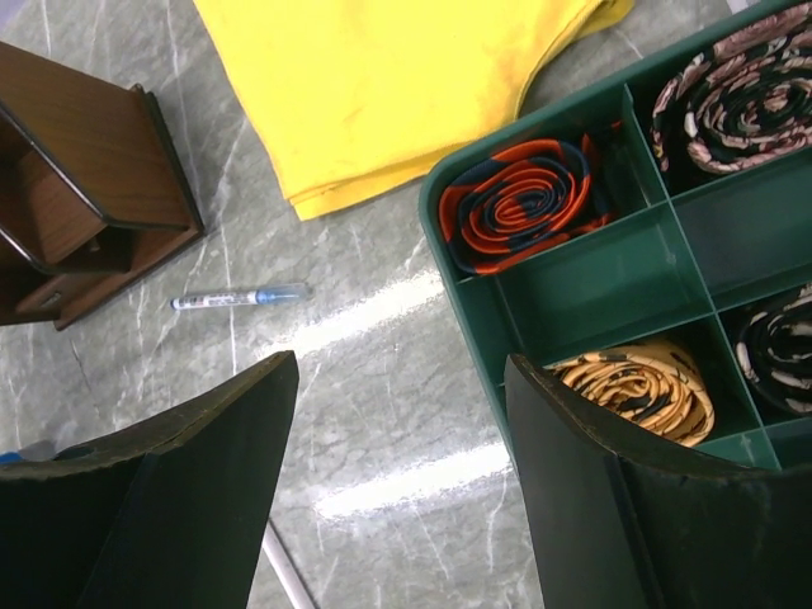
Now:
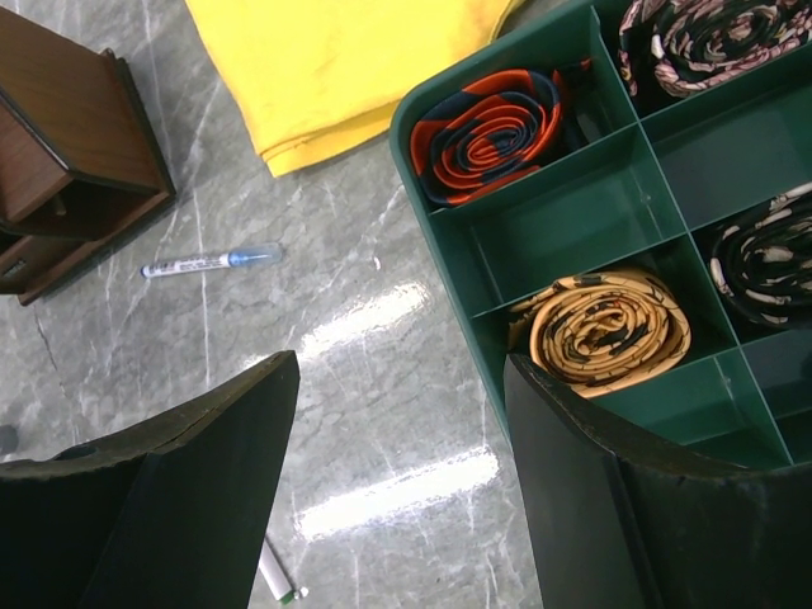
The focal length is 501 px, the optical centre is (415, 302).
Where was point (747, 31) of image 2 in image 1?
[783, 102]
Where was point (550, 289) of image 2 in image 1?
[575, 361]
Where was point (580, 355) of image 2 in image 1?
hidden
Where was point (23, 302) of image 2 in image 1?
[58, 327]
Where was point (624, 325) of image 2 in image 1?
[647, 392]
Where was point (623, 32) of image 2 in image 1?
[657, 114]
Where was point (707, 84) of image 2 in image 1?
[740, 166]
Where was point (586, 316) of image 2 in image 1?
[609, 381]
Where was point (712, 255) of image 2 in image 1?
[739, 340]
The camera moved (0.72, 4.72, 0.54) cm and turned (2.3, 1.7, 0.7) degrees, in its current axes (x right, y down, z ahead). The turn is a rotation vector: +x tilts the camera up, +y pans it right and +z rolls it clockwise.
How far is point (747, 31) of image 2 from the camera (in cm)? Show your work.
In image 1: (783, 102)
Lens distortion: small
With the camera's turn undone = (783, 102) rotated by (-2.3, -1.7, -0.7) degrees = (753, 125)
Disparity in y = 125 - 31 = 94 px
Pixels from centre = 125 - 302 = -177 px
Depth = (focal length × move down - pixels from centre × move ahead) / disparity = (501 × 4.72 - (-177) × 0.54) / 94 = (2364.72 - (-95.58)) / 94 = 2460.3 / 94 = 26.2 cm
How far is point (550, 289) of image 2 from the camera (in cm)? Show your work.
In image 1: (575, 361)
Lens distortion: small
With the camera's turn undone = (575, 361) rotated by (-2.3, -1.7, -0.7) degrees = (560, 379)
Disparity in y = 379 - 289 = 90 px
Pixels from centre = 379 - 302 = 77 px
Depth = (focal length × move down - pixels from centre × move ahead) / disparity = (501 × 4.72 - 77 × 0.54) / 90 = (2364.72 - 41.58) / 90 = 2323.14 / 90 = 25.8 cm
